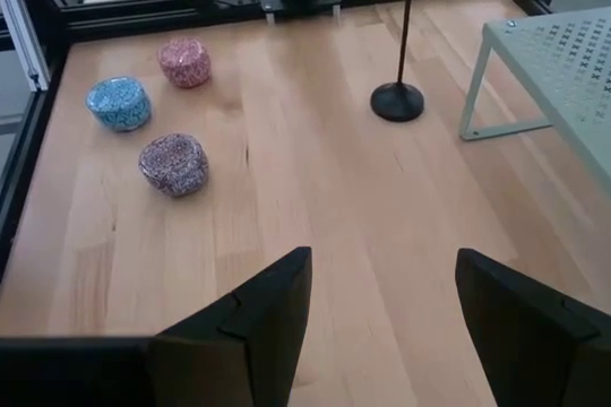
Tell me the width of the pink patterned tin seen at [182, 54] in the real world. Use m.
0.059 m

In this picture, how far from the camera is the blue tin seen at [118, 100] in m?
0.417 m

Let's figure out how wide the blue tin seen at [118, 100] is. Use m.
0.058 m

